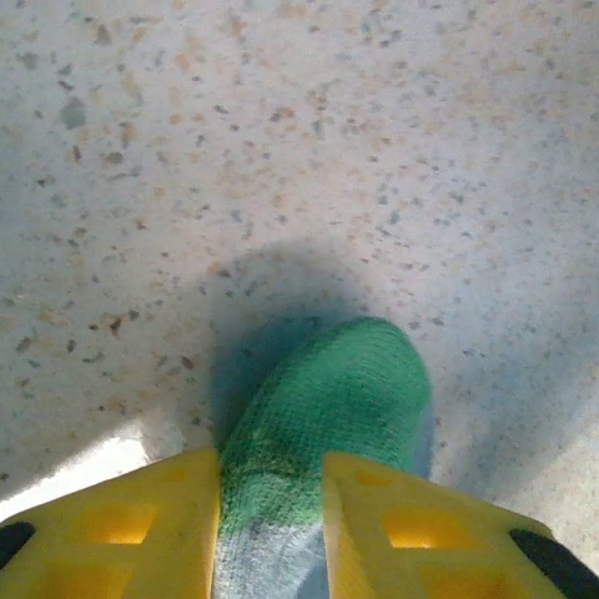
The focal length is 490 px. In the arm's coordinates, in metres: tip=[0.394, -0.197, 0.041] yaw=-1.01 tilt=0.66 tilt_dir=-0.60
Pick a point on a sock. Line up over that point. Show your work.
Sock: pixel (351, 393)
Where the gripper would land: (249, 460)
Error right in the picture ~ 0.026 m
Error up in the picture ~ 0.008 m
Picture right, in the arm's axes = (cos(yaw), sin(yaw)) = (cos(-1.01), sin(-1.01)) = (0.532, -0.847)
Picture up, in the arm's axes = (-sin(yaw), cos(yaw)) = (0.847, 0.532)
Move = error right * picture right + error up * picture up = 0.026 * (0.532, -0.847) + 0.008 * (0.847, 0.532) = (0.021, -0.018) m
New position = tip + move = (0.394, -0.197) + (0.021, -0.018) = (0.415, -0.215) m
Length of the move = sqrt(0.021**2 + (-0.018)**2) = 0.028 m
Lined up already (within 0.02 m)? 0.028 >= 0.02, so no
